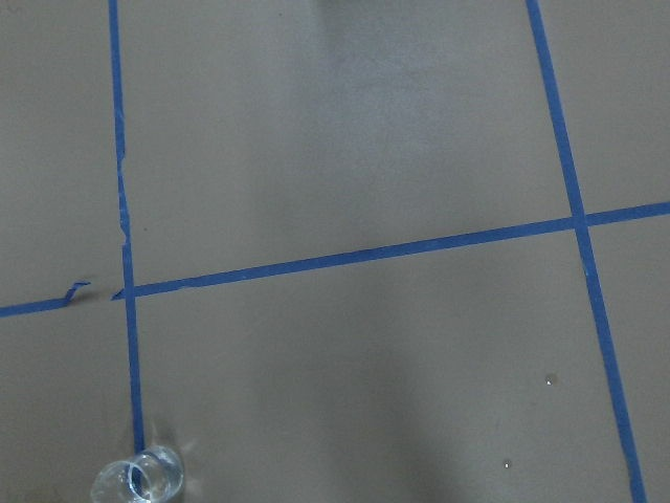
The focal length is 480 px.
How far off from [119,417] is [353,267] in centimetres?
25.2

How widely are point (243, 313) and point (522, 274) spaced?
24.1 centimetres

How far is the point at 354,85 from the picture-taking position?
0.441 m

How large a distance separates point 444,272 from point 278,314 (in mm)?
147

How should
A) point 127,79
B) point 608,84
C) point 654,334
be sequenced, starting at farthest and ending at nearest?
1. point 127,79
2. point 608,84
3. point 654,334

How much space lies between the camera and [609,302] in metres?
0.383

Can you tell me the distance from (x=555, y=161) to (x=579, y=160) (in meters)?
0.019

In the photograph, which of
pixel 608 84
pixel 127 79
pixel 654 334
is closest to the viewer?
pixel 654 334

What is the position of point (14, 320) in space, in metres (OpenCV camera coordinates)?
(-0.312, 0.068, 0.468)

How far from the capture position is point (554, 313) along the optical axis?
389 millimetres

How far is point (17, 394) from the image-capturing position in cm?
45.7

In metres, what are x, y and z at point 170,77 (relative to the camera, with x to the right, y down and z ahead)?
(-0.163, -0.169, 0.474)

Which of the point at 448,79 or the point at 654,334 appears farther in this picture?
the point at 448,79

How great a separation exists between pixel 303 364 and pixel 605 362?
0.243 metres

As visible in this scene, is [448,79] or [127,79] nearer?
[448,79]

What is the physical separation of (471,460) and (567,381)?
9.8cm

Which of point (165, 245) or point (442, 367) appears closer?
point (442, 367)

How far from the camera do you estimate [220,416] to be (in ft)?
1.387

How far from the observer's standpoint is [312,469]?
40.4 cm

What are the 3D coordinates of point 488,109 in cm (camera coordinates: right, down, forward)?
(13.1, -12.1, 41.8)

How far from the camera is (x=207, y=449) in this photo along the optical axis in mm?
421

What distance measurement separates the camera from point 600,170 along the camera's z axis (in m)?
0.397

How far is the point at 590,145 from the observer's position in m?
0.401
